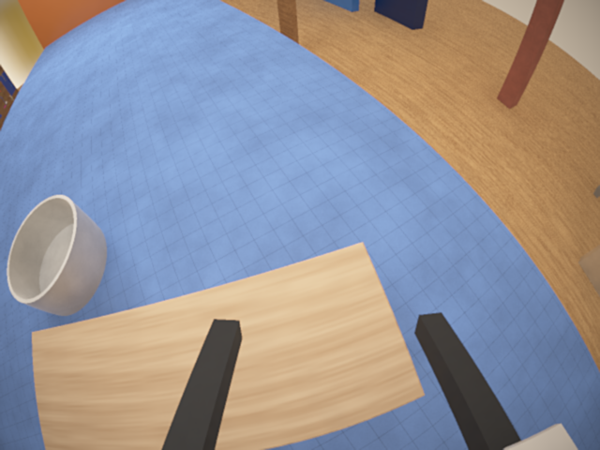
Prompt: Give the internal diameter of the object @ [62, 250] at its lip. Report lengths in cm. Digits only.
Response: 10

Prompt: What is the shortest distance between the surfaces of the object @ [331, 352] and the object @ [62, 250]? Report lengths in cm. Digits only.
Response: 3

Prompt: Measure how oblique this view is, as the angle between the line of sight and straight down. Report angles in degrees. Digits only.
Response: 29

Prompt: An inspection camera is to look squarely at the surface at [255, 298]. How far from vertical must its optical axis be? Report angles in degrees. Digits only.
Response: 0

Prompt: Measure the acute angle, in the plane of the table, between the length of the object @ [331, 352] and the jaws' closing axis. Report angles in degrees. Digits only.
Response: 17

